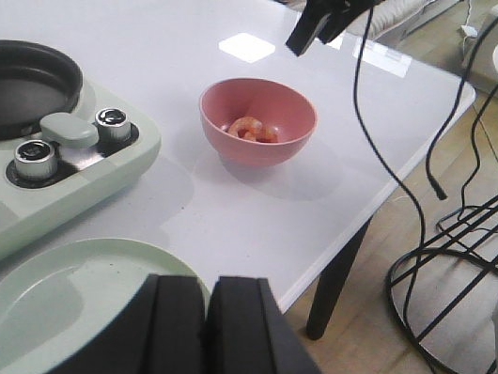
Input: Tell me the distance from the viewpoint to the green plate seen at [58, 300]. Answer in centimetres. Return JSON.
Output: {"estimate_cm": 38.1}
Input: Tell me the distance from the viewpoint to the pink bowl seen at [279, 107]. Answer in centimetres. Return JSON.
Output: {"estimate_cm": 57.0}
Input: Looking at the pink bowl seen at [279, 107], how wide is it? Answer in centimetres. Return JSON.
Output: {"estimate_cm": 13.4}
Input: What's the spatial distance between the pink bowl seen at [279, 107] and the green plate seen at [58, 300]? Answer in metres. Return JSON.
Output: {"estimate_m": 0.346}
